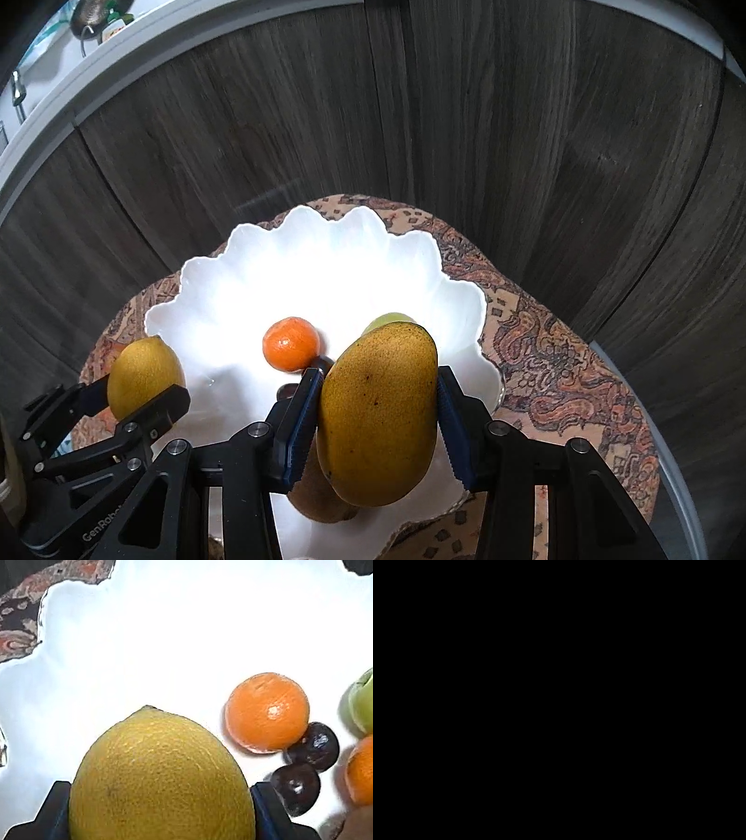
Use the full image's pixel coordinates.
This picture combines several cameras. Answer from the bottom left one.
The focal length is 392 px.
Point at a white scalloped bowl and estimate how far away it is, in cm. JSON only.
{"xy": [141, 614], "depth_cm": 23.3}
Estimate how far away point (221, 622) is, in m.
0.251
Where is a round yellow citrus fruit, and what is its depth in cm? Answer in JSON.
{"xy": [162, 810], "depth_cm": 8.8}
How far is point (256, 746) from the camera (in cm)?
20.3
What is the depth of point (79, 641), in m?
0.209
